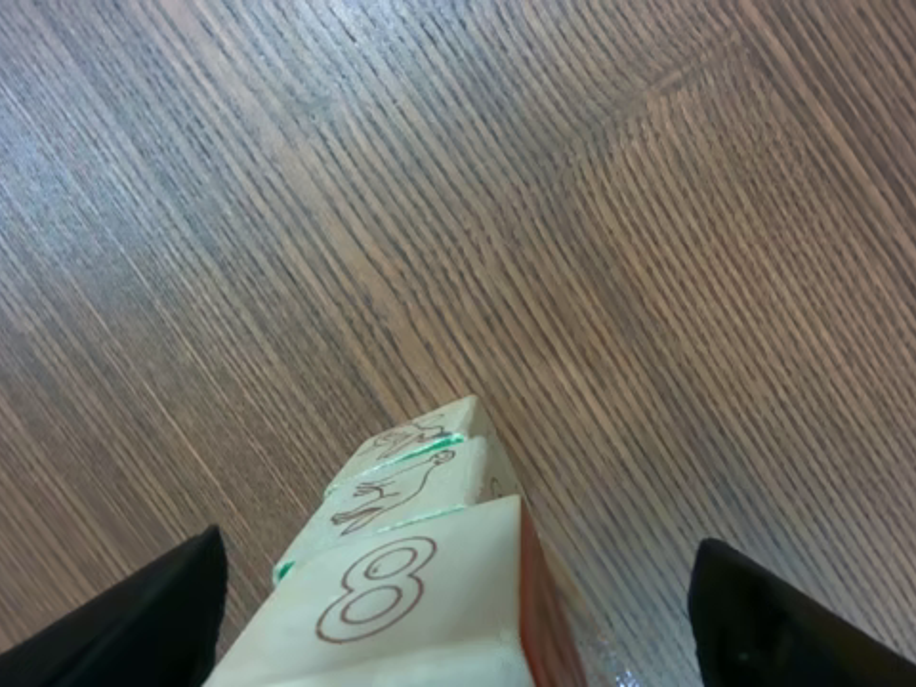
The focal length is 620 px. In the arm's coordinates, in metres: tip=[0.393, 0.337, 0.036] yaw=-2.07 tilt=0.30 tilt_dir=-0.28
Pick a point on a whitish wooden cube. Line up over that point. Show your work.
Whitish wooden cube: at (418, 607)
Spot straight below the gripper: (471, 466)
Gap right in the image ≈ -0.002 m
Gap up in the image ≈ 0.016 m (measured parallel to the ground, though from here the point appears below the landing spot)
Image right, in the arm's axes = (cos(yaw), sin(yaw)) = (cos(-2.07), sin(-2.07)) = (-0.479, -0.878)
Image up, in the arm's axes = (-sin(yaw), cos(yaw)) = (0.878, -0.479)
Move = gap right · image right + gap up · image up = -0.002 · (-0.479, -0.878) + 0.016 · (0.878, -0.479) = (0.015, -0.006) m
New position = tip + move = (0.393, 0.337) + (0.015, -0.006) = (0.408, 0.331) m
Distance to move = √(0.015² + (-0.006)²) = 0.016 m
Already lined up (within 0.02 m)? 0.016 < 0.02, so yes
